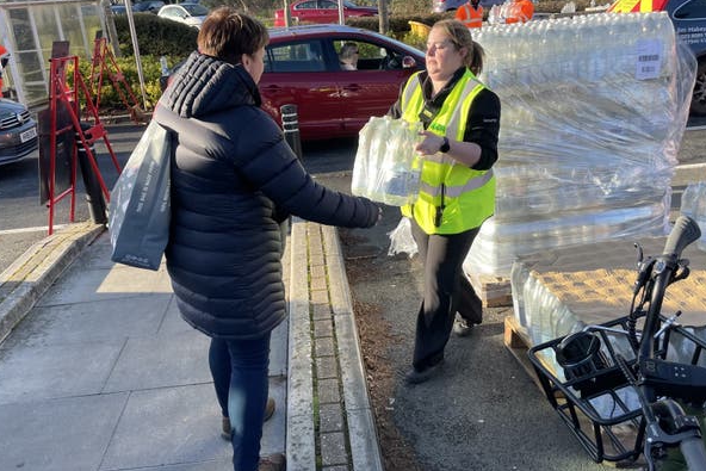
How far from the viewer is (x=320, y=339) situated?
11.8 ft

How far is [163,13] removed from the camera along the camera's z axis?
27229 millimetres

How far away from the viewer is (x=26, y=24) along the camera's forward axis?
517 inches

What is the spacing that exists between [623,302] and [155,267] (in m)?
2.16

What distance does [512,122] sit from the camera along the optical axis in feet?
13.4

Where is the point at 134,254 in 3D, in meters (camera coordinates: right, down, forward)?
(-0.79, 0.07, 2.27)

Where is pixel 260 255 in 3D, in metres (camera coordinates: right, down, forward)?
(-0.34, 0.07, 2.30)

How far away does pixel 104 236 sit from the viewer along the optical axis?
6.00m

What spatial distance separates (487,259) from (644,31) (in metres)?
1.80

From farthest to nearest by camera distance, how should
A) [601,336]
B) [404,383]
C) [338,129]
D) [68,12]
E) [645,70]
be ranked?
[68,12] > [338,129] > [645,70] > [404,383] > [601,336]

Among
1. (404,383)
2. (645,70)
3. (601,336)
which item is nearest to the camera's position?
(601,336)

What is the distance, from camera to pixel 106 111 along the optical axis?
12403 mm

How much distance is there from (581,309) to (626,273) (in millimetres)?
543

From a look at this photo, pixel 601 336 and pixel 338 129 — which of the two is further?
pixel 338 129

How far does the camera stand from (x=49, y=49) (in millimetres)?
13903

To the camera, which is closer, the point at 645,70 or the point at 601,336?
the point at 601,336

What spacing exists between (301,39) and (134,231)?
6761mm

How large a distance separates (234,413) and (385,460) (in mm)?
804

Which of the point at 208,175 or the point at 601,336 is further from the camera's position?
the point at 208,175

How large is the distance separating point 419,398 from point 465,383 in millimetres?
281

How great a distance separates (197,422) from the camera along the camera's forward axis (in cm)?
316

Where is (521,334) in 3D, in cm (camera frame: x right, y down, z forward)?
(93, 54, 349)

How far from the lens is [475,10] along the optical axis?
12166mm
